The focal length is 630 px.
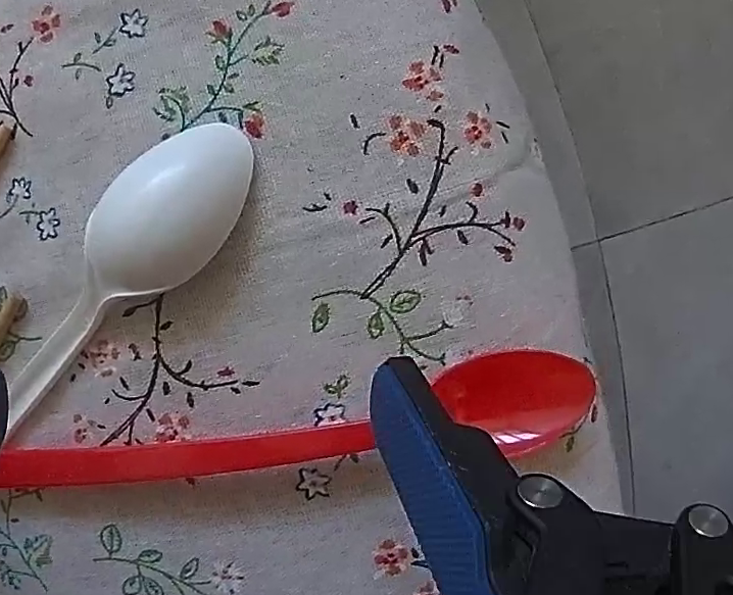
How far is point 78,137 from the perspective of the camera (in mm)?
162

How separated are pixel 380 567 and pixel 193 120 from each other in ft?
0.443

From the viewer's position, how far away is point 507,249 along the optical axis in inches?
6.32

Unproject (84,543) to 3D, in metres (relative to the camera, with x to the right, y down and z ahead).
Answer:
(-0.080, 0.078, 0.167)

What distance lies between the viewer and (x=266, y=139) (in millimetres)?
160

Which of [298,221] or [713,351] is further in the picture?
[713,351]

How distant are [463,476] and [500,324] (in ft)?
0.248

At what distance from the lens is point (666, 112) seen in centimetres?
47.6

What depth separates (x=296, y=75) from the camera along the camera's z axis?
15.9cm

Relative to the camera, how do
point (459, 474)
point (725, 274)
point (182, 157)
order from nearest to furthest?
point (459, 474), point (182, 157), point (725, 274)

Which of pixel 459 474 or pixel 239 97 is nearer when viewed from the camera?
pixel 459 474

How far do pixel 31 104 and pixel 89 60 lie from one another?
0.076 ft

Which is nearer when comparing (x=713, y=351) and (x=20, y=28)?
(x=20, y=28)

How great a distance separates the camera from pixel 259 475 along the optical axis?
16.5cm

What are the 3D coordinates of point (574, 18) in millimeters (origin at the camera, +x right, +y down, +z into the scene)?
(189, -222, 475)

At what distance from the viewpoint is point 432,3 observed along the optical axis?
160 millimetres

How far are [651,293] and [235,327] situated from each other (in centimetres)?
41.9

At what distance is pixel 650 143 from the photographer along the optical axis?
47.7cm

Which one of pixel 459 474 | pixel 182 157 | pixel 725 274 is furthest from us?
pixel 725 274

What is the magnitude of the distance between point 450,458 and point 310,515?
84 millimetres

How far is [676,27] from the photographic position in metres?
0.473

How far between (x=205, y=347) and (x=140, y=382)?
21 mm

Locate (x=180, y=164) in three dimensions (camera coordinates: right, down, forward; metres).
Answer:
(-0.047, -0.034, 0.152)
